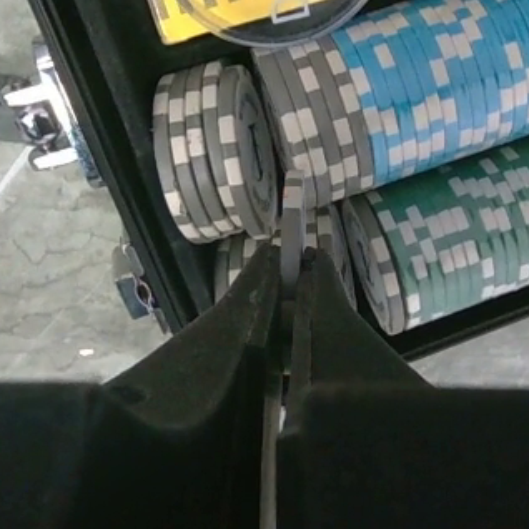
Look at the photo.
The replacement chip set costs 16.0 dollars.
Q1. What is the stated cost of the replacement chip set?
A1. 16.0 dollars

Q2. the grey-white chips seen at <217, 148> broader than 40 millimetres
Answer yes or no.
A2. no

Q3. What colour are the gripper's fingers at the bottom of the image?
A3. Black

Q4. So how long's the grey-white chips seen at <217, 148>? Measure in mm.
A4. 37 millimetres

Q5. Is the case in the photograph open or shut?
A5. Open

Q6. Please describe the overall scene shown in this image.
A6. A black gripper reaches into an open black case holding rows of grey, blue and green chips with pale edge markings. A single chip stands between the tips of the gripper, and part of a yellow object is visible at the top. The case rests on a grey, marked surface.

